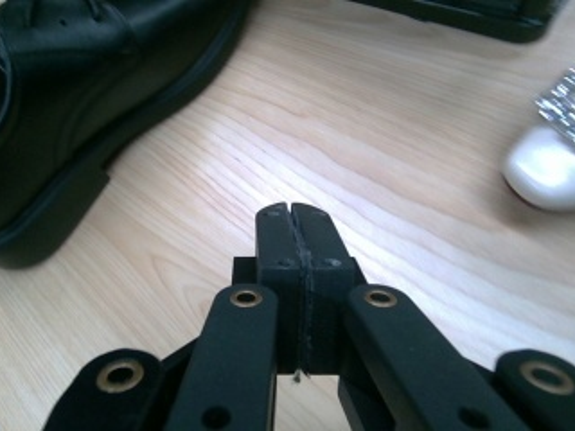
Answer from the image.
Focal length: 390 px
Question: Give me the range from the camera to the surface at (410, 61). In centimeters, please.
Answer: approx. 25.2 centimetres

Question: Is the surface at (300, 399) farther from the camera than the surface at (92, 408), or is it the other way around?
Answer: the surface at (300, 399)

Question: Camera distance of the surface at (83, 140)? In centimeters, please.
Answer: approx. 23.2 centimetres

Question: Please tell me the depth of the surface at (166, 69) as seen from the camera. In centimeters, please.
Answer: approx. 25.2 centimetres

Question: Kindly provide the distance between the surface at (92, 408) and the surface at (166, 69). In centimeters, please.
Answer: approx. 24.4 centimetres

